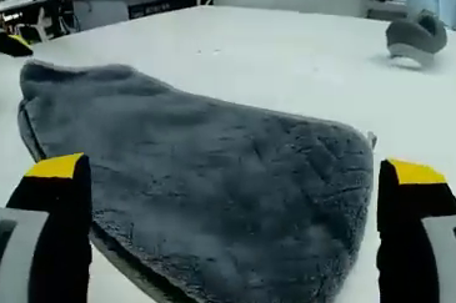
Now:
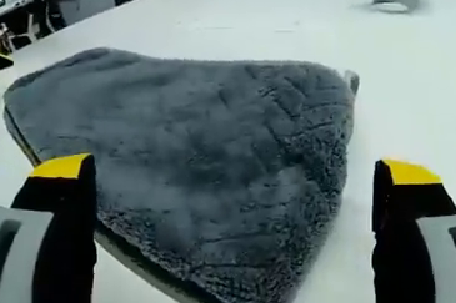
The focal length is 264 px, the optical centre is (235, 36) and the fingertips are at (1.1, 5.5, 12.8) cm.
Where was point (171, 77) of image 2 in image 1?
[203, 118]
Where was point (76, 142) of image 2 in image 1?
[105, 173]
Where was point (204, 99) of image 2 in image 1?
[237, 146]
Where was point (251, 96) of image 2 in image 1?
[284, 151]
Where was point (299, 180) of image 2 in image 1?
[325, 237]
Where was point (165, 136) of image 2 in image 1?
[199, 181]
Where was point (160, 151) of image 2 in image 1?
[195, 196]
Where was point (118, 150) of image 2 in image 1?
[151, 188]
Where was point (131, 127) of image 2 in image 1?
[164, 166]
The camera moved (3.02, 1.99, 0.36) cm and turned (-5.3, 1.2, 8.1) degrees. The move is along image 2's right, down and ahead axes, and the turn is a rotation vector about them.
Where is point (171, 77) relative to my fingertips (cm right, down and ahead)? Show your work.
In image 1: (203, 118)
Lens distortion: small
Without the rotation = (203, 118) rotated by (5.3, -1.2, -8.1) degrees = (208, 96)
Disparity in x = 208 - 171 = 37 px
Pixels from centre = 208 - 235 = -27 px
Depth = (focal length * move right - pixels from centre * move ahead) / disparity = (264 * 3.02 - (-27) * 0.36) / 37 = (797.28 - (-9.72)) / 37 = 807 / 37 = 21.8 cm
Right of the camera: about -5.4 cm
Down from the camera: about 3.5 cm
Offset = (right, down, depth) - fingertips = (-5.4, 3.5, 21.8) - (1.1, 5.5, 12.8) = (-6.5, -2.0, 9.0) cm
Would the fingertips close on that exact spot? no
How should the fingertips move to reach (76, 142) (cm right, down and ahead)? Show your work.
In image 1: (105, 173)
Lens distortion: too large to triangulate
Depth by eye: about 15.5 cm
Right of the camera: about -11.5 cm
Down from the camera: about 7.7 cm
Offset = (right, down, depth) - fingertips = (-11.5, 7.7, 15.5) - (1.1, 5.5, 12.8) = (-12.6, 2.2, 2.7) cm
Would the fingertips close on that exact spot? no
